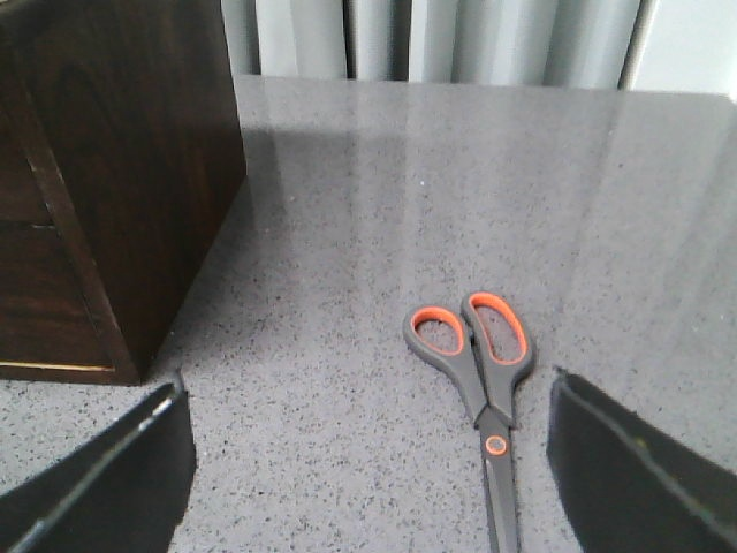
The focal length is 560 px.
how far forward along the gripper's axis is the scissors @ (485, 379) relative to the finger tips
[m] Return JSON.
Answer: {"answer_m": 0.182}
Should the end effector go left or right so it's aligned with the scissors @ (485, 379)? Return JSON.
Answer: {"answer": "right"}
